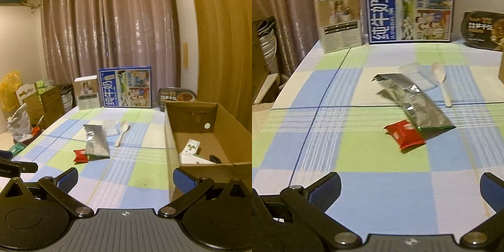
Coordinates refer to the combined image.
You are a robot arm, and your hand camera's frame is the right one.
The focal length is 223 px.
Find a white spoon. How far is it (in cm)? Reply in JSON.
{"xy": [442, 82], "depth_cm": 51.9}
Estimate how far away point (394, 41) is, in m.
0.704
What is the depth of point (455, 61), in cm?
61.6
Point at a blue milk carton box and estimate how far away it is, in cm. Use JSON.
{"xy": [411, 11], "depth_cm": 63.9}
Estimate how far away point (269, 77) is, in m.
1.245
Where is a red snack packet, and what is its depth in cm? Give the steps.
Pixel: (405, 135)
Edge pixels: (396, 142), (414, 128)
Span in the image = sqrt((414 - 396)^2 + (142 - 128)^2) = 23 px
Actual span ≈ 3.8 cm
Depth = focal length * actual span / span in the image = 223 * 3.8 / 23 = 36.8 cm
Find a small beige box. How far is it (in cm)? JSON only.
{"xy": [338, 21], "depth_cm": 60.8}
